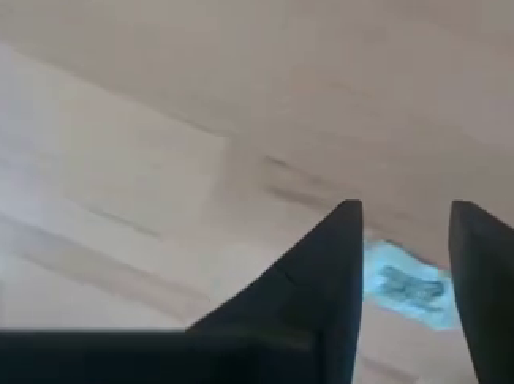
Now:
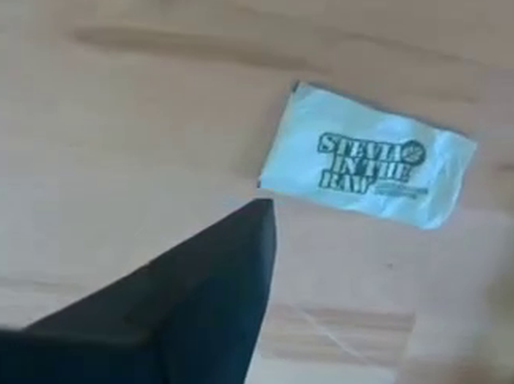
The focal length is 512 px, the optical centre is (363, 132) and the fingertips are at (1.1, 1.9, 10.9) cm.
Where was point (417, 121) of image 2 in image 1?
[442, 272]
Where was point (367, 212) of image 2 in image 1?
[402, 312]
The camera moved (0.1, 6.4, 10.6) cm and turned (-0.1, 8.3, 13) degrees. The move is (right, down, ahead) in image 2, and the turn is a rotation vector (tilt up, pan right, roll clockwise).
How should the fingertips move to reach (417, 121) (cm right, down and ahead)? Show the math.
Same point in image 1: (442, 272)
Lens distortion: small
With the camera's turn undone = (442, 272) rotated by (0.1, -8.3, -13) degrees = (397, 256)
Disparity in y = 256 - 121 = 135 px
Pixels from centre = 256 - 132 = 124 px
Depth = (focal length * move down - pixels from centre * move ahead) / disparity = (512 * 6.4 - 124 * 10.6) / 135 = (3276.8 - 1314.4) / 135 = 1962.4 / 135 = 14.5 cm
Right of the camera = (x - centre x) * depth / focal length = (417 - 363) * 14.5 / 512 = 1.5 cm
Down from the camera = (y - centre y) * depth / focal length = (121 - 132) * 14.5 / 512 = -0.3 cm
Offset = (right, down, depth) - fingertips = (1.5, -0.3, 14.5) - (1.1, 1.9, 10.9) = (0.4, -2.2, 3.6) cm
Would the fingertips close on that exact spot? no
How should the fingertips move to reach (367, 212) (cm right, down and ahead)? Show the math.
Same point in image 1: (402, 312)
Lens distortion: small
With the camera's turn undone = (402, 312) rotated by (0.1, -8.3, -13) degrees = (368, 305)
Disparity in y = 305 - 212 = 93 px
Pixels from centre = 305 - 132 = 173 px
Depth = (focal length * move down - pixels from centre * move ahead) / disparity = (512 * 6.4 - 173 * 10.6) / 93 = (3276.8 - 1833.8) / 93 = 1443 / 93 = 15.5 cm
Right of the camera = (x - centre x) * depth / focal length = (367 - 363) * 15.5 / 512 = 0.1 cm
Down from the camera = (y - centre y) * depth / focal length = (212 - 132) * 15.5 / 512 = 2.4 cm
Offset = (right, down, depth) - fingertips = (0.1, 2.4, 15.5) - (1.1, 1.9, 10.9) = (-1.0, 0.5, 4.6) cm
Would the fingertips close on that exact spot? no
